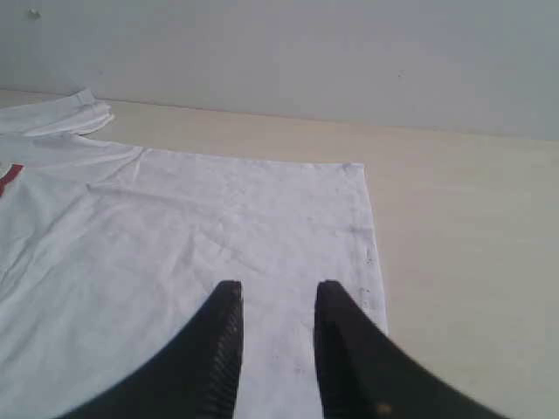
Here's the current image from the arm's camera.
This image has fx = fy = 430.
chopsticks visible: no
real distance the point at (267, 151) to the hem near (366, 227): 19.1 cm
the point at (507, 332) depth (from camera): 35.0 cm
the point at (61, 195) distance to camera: 47.0 cm
